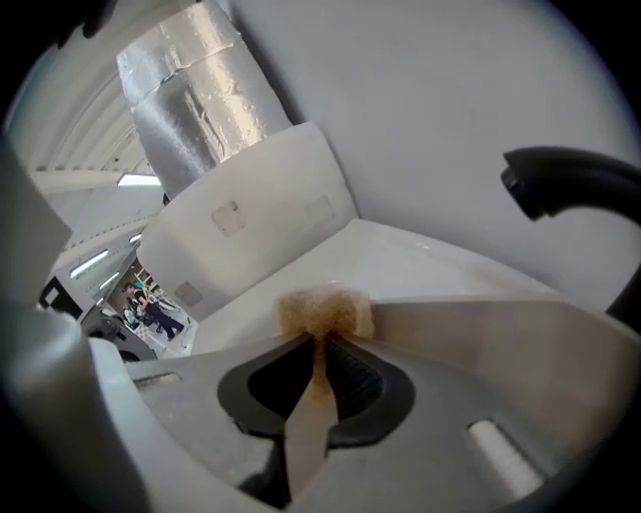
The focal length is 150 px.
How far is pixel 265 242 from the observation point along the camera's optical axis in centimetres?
31.1

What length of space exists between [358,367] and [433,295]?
0.11 m

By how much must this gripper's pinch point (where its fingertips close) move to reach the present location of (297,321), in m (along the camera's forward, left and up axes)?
(0.007, 0.012, 0.002)

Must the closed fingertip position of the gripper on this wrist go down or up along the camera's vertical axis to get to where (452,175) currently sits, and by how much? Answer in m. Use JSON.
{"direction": "up", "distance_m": 0.143}

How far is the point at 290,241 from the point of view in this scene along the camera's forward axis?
12.90 inches

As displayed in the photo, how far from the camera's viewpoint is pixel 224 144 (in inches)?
10.68

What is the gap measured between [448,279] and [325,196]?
27.5 cm

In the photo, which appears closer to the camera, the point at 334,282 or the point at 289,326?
the point at 289,326

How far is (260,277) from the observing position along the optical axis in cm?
32.9

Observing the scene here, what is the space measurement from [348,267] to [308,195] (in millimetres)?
182

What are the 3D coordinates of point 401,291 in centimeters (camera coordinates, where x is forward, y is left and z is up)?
(14.7, -8.4, -3.6)

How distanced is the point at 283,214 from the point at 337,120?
0.696 ft

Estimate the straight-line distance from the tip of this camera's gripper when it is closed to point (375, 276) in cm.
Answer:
10.9

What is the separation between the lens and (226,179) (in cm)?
24.7

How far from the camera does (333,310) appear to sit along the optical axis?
11.5cm

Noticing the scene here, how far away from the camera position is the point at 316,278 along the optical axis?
23.2cm

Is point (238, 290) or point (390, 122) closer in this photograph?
point (390, 122)

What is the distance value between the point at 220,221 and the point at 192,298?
20.1cm

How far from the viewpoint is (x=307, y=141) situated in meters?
0.27

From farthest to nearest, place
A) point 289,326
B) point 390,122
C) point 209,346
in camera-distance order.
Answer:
1. point 209,346
2. point 390,122
3. point 289,326

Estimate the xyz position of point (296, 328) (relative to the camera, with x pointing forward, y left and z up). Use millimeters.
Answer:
(113, 20, -57)

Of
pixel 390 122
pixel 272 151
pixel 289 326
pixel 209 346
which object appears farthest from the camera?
pixel 272 151

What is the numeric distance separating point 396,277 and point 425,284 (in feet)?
0.11

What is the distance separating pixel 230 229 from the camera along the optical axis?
10.97 inches

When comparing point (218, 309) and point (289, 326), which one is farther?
point (218, 309)

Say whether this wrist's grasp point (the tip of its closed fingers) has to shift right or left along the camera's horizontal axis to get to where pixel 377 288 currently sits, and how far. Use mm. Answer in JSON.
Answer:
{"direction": "right", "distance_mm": 71}

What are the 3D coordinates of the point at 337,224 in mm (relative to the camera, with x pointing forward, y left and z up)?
(350, -35, 75)
